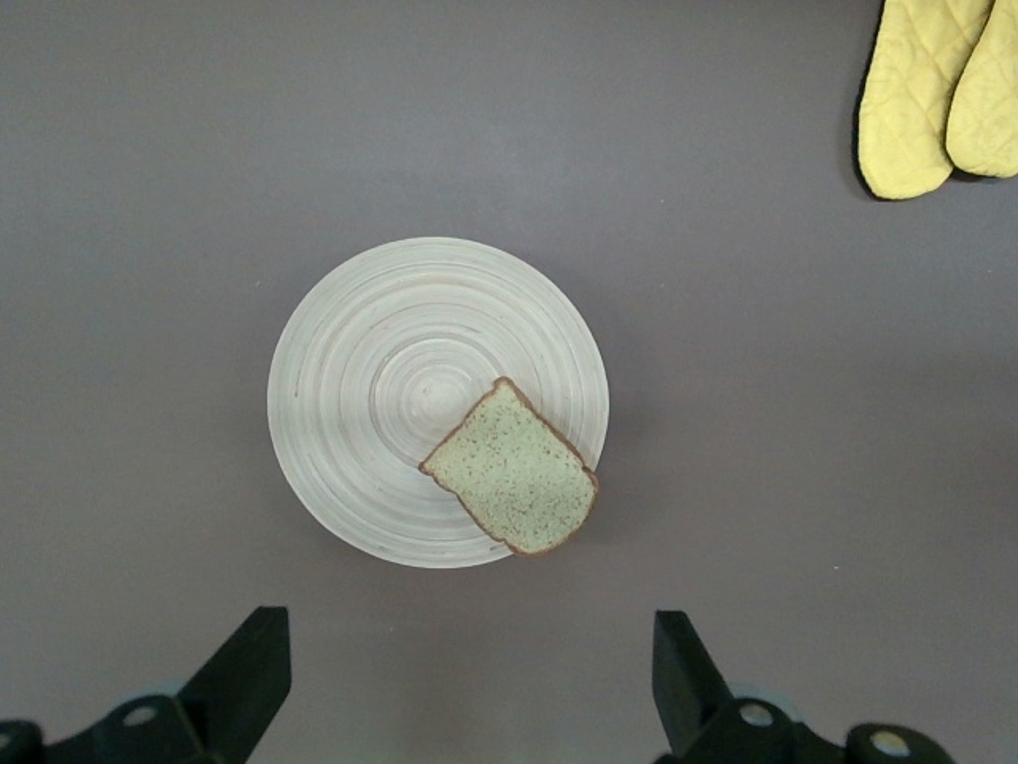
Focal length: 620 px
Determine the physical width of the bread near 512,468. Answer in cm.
13.9
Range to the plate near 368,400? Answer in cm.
56.8
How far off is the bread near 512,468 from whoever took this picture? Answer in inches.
21.7
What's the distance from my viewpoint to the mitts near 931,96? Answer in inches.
21.3
